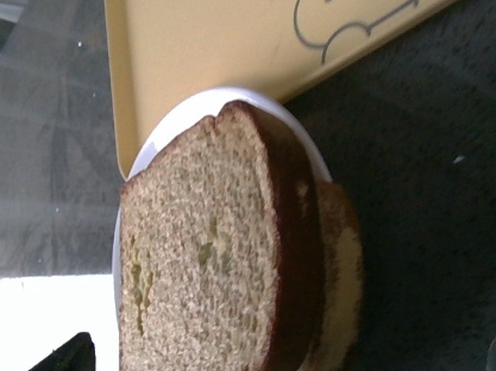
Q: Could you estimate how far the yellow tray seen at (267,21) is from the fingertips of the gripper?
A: About 22.4 cm straight-line.
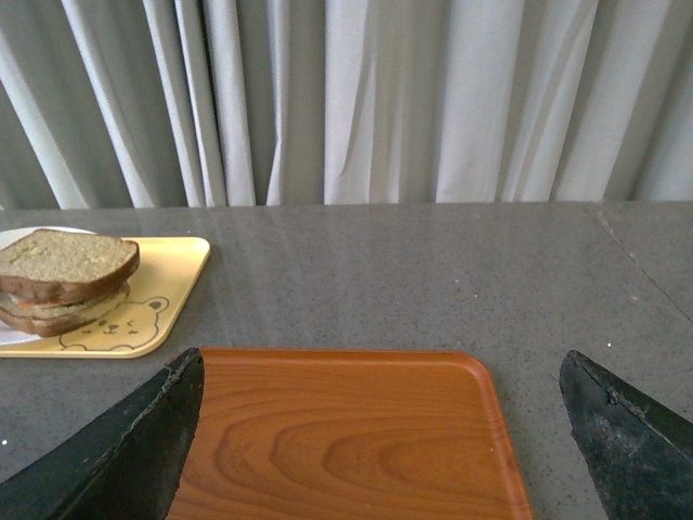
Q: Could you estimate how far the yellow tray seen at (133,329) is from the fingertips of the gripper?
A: About 44.5 cm straight-line.
